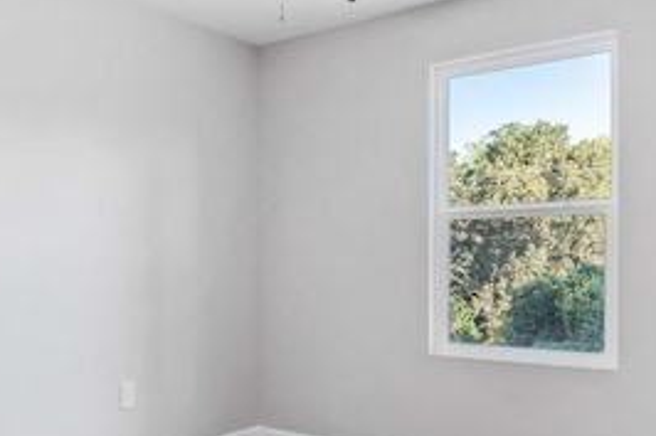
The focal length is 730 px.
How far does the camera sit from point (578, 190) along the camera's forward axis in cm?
353

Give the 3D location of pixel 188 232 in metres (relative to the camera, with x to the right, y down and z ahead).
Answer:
(-0.79, 0.09, 4.02)

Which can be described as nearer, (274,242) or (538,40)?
(538,40)

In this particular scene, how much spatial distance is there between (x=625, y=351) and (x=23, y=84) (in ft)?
9.48

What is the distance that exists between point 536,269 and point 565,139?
0.62 m

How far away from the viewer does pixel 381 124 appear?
13.4 ft

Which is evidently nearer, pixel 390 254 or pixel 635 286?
pixel 635 286

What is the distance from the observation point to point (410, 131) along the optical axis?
13.0 feet

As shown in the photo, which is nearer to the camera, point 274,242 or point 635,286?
point 635,286

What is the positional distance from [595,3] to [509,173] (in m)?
0.83

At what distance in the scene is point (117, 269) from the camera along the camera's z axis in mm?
3570

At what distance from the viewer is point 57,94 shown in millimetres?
3325

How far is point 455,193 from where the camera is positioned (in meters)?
3.88

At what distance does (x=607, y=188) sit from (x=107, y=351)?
2.45 meters

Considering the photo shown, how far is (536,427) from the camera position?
3.50 metres

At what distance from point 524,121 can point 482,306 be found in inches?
36.2

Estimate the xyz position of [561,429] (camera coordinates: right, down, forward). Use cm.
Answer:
(105, 98, 343)

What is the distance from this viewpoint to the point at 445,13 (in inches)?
153

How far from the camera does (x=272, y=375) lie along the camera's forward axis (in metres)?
4.39

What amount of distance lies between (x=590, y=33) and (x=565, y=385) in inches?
62.4

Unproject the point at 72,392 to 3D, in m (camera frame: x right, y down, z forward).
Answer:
(-1.22, 0.83, 3.29)
